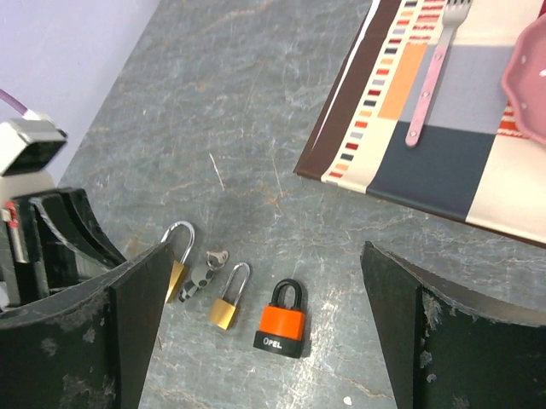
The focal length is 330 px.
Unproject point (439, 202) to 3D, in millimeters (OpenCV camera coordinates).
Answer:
(154, -3, 304)

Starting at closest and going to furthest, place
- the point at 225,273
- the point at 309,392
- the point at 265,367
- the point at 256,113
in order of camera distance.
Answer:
1. the point at 309,392
2. the point at 265,367
3. the point at 225,273
4. the point at 256,113

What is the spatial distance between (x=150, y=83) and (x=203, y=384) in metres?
0.510

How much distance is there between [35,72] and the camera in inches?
24.77

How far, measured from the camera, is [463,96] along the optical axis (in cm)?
33.0

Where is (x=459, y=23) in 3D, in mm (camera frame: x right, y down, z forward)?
(204, -197, 357)

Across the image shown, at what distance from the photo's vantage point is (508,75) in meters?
0.296

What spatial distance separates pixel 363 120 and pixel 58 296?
0.349m

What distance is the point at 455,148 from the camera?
317 mm

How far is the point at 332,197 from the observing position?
36.2cm

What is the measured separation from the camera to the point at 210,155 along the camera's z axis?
47.2 centimetres

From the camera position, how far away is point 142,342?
115 millimetres

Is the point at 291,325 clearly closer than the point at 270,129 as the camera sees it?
Yes

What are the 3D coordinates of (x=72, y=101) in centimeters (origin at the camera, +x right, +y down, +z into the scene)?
(-41.8, -21.7, 69.2)

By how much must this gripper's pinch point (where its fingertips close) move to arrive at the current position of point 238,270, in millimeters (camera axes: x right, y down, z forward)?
(-36, 55, 237)

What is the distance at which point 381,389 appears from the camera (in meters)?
0.280

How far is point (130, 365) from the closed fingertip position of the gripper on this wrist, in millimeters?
69

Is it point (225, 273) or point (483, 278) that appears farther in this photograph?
point (225, 273)

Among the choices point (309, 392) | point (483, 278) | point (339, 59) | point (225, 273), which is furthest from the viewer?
point (339, 59)

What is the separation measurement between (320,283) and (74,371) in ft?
0.921

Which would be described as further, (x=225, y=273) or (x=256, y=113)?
(x=256, y=113)

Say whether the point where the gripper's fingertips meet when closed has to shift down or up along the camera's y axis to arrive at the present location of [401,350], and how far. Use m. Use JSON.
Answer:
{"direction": "down", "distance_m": 0.026}

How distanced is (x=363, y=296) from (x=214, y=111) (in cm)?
34.2

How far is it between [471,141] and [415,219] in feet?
0.296

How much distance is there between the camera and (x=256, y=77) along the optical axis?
48.4 centimetres

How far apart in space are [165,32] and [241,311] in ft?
1.849

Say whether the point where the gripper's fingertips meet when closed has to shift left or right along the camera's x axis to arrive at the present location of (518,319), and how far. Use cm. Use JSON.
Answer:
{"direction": "right", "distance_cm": 5.1}
